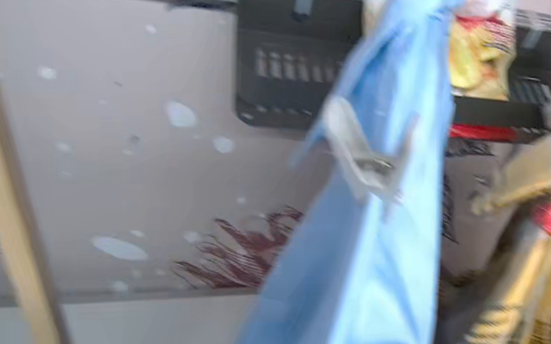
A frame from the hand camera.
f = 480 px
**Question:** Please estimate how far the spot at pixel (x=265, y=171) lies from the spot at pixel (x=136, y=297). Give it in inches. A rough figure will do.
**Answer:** I get 9 inches.

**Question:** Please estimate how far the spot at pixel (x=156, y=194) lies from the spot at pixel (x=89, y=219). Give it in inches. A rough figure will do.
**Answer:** I get 3 inches.

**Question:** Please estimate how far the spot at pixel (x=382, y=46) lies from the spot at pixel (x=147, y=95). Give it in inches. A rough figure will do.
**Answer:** I get 18 inches.

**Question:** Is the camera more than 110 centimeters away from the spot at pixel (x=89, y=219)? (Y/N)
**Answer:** N

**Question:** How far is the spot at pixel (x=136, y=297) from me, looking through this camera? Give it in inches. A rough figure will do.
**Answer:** 29 inches.

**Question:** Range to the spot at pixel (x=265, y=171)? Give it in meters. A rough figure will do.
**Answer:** Roughly 0.69 meters from the viewpoint.

